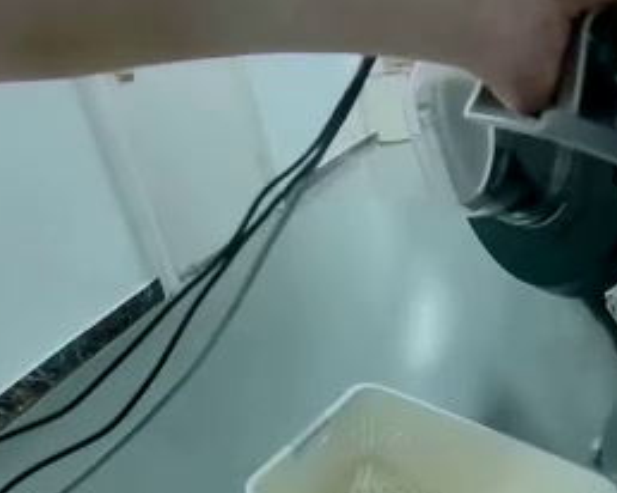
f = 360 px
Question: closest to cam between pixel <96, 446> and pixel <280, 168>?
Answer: pixel <96, 446>

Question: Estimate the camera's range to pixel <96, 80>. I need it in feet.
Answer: Close to 3.6 ft.

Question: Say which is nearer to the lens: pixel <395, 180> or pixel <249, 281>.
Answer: Going with pixel <249, 281>.

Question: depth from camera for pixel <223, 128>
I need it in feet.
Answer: Close to 6.0 ft.

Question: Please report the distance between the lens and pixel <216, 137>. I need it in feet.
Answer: It's 5.8 ft away.

